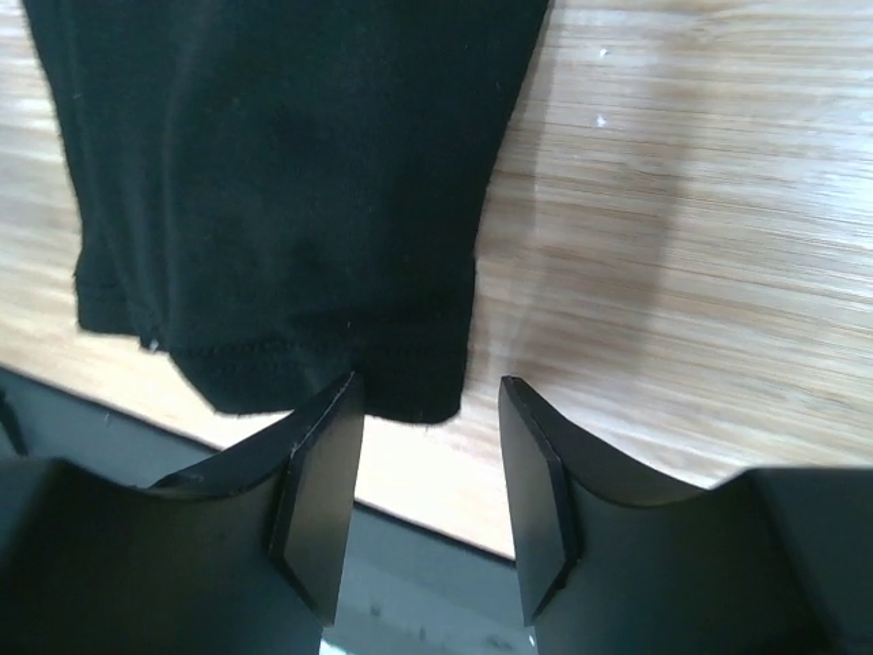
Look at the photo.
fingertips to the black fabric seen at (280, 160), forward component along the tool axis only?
The black fabric seen at (280, 160): 39 mm.
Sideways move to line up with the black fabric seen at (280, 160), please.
Probably 38 mm to the left.
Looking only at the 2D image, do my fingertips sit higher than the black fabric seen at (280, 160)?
No.
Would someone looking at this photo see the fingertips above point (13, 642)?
Yes.
